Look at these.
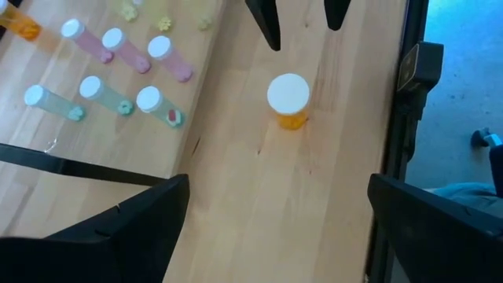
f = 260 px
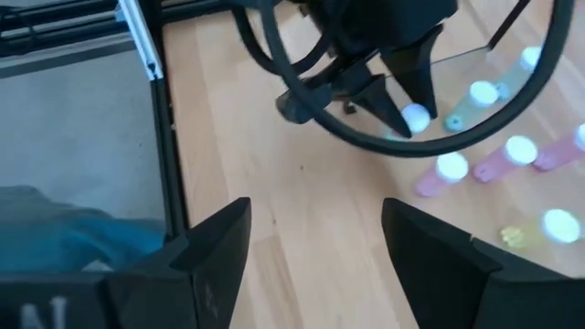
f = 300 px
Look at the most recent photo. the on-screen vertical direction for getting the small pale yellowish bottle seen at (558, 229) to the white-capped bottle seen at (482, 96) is up
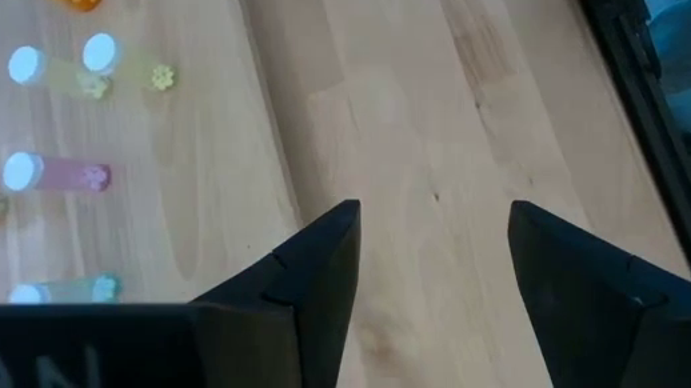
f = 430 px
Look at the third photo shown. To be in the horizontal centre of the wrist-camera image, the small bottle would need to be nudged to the right.
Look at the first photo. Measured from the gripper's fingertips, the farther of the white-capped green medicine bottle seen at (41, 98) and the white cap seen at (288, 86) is the white-capped green medicine bottle.
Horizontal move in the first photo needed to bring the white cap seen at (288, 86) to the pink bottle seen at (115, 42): left.
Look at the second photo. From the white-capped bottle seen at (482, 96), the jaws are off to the left as seen in the photo.
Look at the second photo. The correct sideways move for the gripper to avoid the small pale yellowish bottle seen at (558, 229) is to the left.
